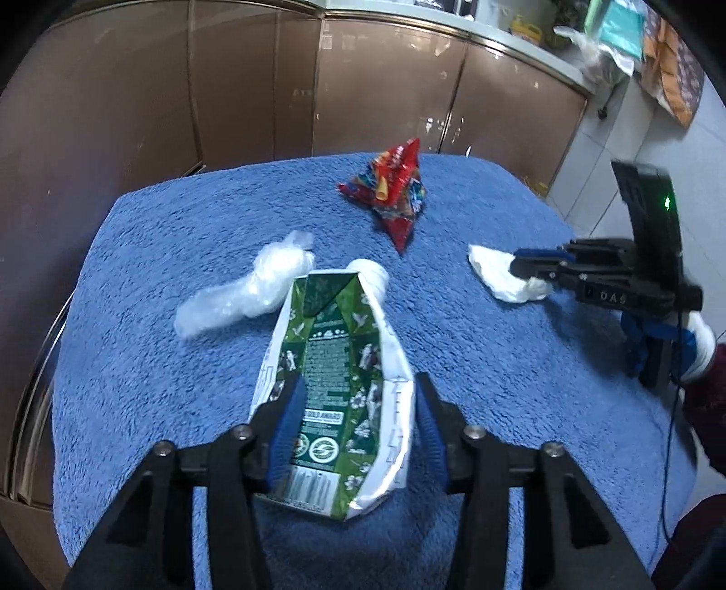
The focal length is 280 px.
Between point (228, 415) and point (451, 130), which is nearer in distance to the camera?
point (228, 415)

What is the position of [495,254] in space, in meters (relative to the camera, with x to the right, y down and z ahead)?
(0.117, -0.044, 0.217)

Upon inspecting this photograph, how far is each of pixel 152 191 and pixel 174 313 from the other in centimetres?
19.6

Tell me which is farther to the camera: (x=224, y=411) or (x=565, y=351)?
(x=565, y=351)

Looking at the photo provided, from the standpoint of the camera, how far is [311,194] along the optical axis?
0.831ft

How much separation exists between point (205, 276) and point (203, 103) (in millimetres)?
361

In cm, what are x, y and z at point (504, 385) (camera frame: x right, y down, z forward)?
(9.4, 5.2, 15.7)

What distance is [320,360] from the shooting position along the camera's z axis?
0.389ft

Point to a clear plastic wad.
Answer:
[245, 291]

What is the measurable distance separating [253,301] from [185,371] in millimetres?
60

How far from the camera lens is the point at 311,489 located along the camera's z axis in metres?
0.088

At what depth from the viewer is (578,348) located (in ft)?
0.600

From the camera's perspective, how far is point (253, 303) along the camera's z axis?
0.499 ft

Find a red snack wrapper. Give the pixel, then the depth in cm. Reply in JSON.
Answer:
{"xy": [395, 191], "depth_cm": 20.7}

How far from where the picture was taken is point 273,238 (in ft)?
0.690

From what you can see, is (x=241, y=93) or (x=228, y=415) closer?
(x=228, y=415)

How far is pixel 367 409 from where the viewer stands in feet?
0.339

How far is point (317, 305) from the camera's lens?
13.1cm

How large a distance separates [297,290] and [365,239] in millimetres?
101
